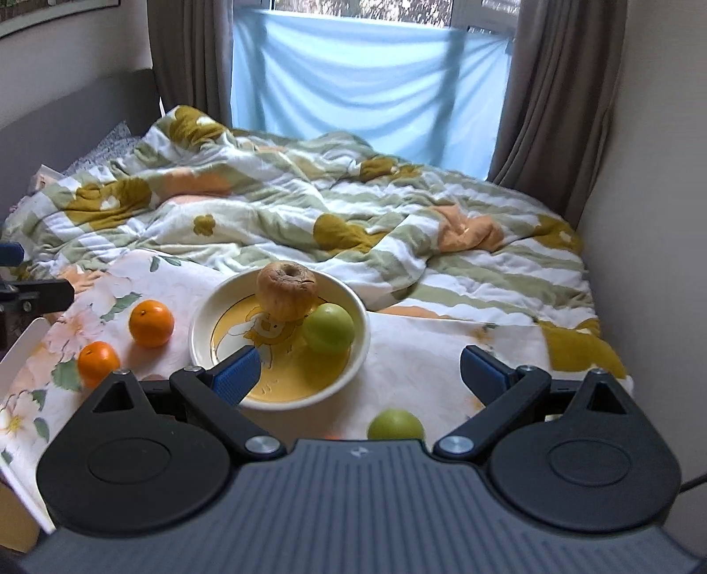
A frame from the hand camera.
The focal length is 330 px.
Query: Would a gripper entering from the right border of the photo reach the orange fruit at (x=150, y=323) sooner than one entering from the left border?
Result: no
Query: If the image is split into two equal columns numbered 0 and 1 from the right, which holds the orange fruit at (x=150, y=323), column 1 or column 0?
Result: column 1
